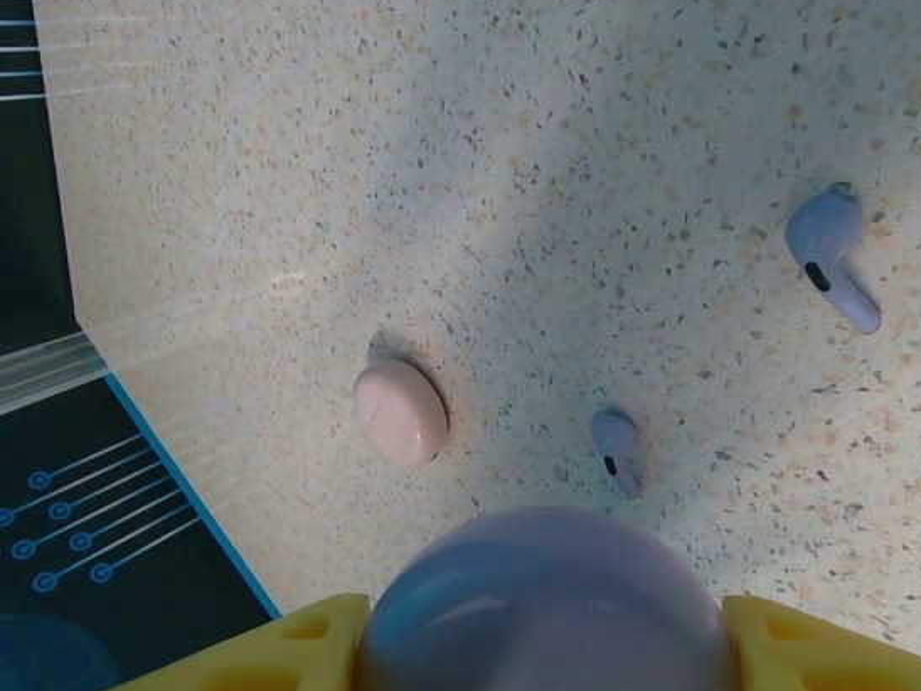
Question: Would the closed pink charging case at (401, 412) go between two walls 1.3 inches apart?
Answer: no

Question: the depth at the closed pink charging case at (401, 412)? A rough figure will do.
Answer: 11 inches

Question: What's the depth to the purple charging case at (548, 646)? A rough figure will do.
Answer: 3 inches

